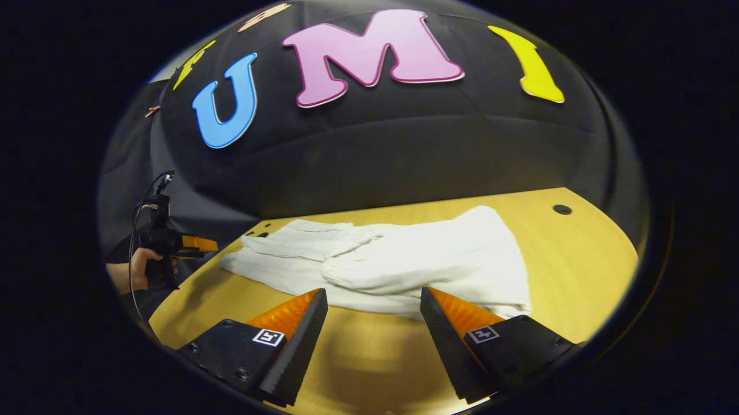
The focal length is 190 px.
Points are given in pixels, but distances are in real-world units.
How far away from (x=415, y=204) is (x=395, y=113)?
26.4 cm

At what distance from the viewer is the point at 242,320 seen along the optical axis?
0.640ft

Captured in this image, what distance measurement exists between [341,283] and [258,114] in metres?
0.48

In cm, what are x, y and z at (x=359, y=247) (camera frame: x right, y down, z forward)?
(-1.8, 6.8, 30.7)

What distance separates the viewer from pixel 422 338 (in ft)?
0.49

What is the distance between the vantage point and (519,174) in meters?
0.36

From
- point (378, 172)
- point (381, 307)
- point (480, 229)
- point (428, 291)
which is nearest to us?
point (428, 291)

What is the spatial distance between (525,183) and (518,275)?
36.6 centimetres

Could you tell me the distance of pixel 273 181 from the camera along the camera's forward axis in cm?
49.0

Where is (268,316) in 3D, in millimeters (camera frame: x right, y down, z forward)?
(-68, 78, 90)

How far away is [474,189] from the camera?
419 mm

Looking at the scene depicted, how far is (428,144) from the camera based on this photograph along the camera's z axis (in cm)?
36.9

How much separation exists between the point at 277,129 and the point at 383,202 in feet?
1.16

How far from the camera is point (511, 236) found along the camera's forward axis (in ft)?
0.74

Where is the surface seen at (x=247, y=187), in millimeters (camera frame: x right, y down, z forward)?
(-410, -95, 514)

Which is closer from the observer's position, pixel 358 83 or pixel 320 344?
pixel 320 344

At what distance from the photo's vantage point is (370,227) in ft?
1.25

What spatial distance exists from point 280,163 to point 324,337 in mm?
465

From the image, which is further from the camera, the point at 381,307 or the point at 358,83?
the point at 358,83

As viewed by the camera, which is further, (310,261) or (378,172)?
(378,172)

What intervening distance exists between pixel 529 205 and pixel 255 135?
72.8 centimetres

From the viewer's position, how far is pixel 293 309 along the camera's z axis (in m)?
0.10

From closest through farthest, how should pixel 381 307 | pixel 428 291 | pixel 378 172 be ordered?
1. pixel 428 291
2. pixel 381 307
3. pixel 378 172
